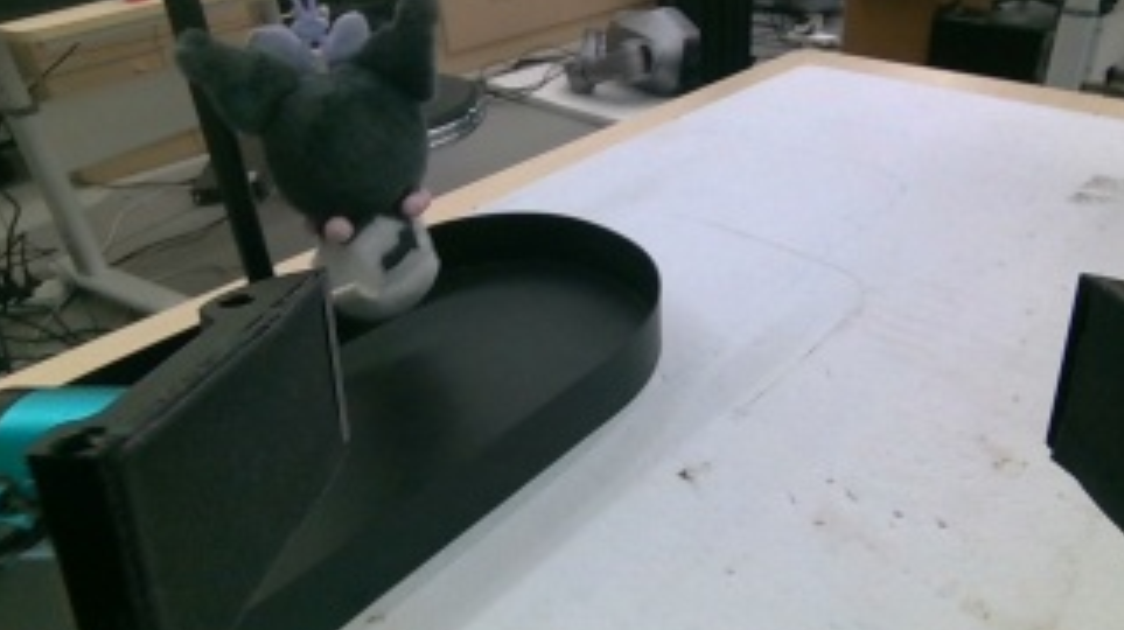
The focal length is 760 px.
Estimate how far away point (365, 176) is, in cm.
29.6
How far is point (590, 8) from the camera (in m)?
3.44
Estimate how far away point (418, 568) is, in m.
0.24
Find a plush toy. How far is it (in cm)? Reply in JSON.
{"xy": [327, 96], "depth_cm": 28.2}
